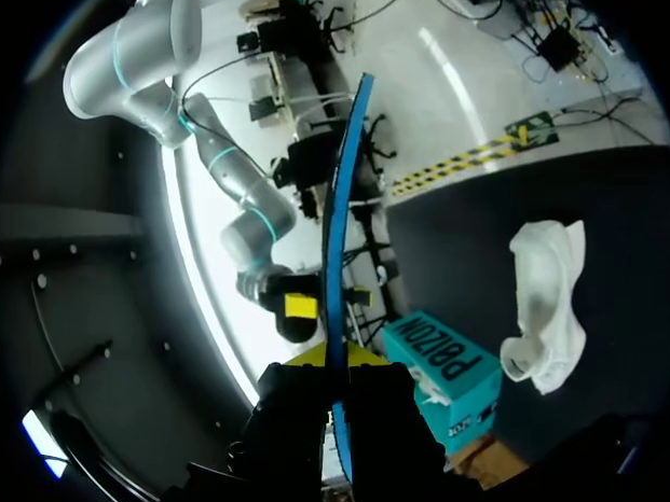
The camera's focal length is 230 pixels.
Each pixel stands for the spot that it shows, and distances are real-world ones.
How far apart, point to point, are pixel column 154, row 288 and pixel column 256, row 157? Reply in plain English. I get 229 centimetres.
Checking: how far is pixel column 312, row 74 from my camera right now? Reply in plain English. Its depth is about 279 centimetres.
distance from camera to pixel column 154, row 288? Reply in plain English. The camera is 238 centimetres from pixel column 154, row 288.
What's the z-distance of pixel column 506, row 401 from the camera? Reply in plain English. Roughly 34 centimetres.
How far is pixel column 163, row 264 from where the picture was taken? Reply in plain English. 242 centimetres or so.
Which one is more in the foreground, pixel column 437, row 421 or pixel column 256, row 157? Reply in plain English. Looks like pixel column 437, row 421.
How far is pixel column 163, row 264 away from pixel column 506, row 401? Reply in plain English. Looks like 342 centimetres.
